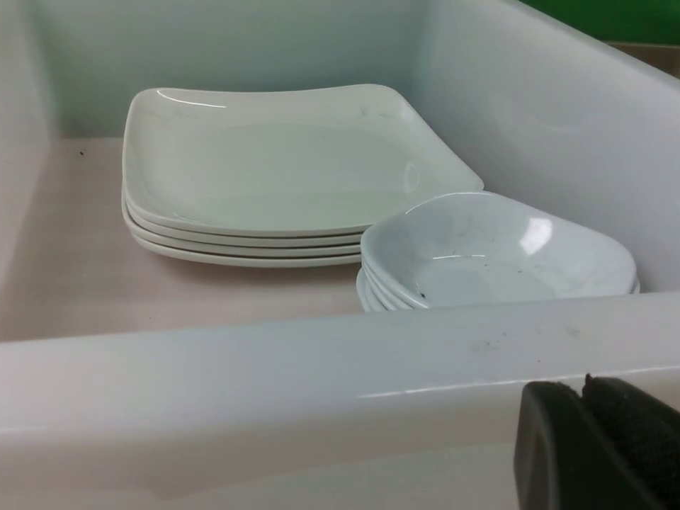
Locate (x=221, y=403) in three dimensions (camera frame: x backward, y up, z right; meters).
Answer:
(-0.125, -0.029, -0.023)

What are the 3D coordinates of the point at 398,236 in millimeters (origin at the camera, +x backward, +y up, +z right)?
(-368, 11, 34)

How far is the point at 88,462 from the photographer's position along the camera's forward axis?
12.2 cm

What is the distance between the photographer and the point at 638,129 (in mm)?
339

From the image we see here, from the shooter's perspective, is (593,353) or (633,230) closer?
(593,353)

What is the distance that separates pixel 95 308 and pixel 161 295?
37mm

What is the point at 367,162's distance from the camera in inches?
20.35

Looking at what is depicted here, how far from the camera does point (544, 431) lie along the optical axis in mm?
104

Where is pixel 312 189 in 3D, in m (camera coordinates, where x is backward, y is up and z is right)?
(-0.480, 0.049, -0.021)

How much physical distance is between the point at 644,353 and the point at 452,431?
4.8cm

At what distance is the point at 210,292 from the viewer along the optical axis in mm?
389

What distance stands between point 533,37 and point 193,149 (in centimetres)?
26.5

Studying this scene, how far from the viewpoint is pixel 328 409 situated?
12.8cm

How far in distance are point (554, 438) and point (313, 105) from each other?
20.12 inches

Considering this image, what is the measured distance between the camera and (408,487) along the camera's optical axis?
14.8 centimetres

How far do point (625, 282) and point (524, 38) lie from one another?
19.4cm

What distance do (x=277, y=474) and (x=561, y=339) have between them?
2.76 inches

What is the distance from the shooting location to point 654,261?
13.10 inches

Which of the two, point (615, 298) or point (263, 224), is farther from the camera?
point (263, 224)

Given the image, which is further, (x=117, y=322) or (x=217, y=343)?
(x=117, y=322)

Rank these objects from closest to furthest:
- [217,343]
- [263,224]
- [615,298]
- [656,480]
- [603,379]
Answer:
[656,480], [603,379], [217,343], [615,298], [263,224]

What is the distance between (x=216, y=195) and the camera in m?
0.459

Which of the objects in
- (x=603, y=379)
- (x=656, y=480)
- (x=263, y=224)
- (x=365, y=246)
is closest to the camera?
(x=656, y=480)
